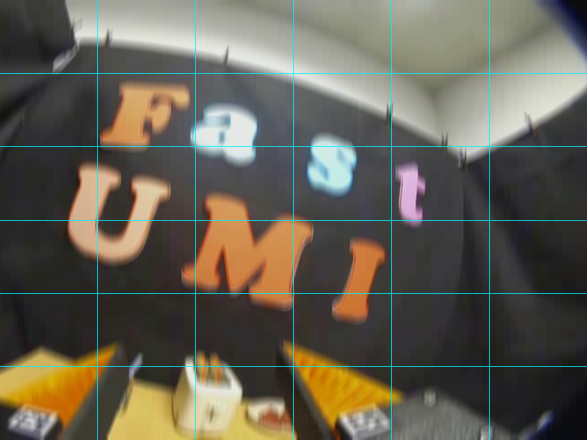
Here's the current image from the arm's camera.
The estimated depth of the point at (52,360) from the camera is 52.6 cm.
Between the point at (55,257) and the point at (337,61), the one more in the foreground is the point at (55,257).
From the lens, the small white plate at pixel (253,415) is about 58.3 cm away.
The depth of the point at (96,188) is 71.5 cm.
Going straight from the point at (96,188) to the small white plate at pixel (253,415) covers 84.3 cm.
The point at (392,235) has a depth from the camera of 106.7 cm.
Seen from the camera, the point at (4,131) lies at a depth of 58.4 cm.
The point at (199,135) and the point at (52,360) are 91.6 cm apart.
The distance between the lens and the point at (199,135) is 88.3 cm.
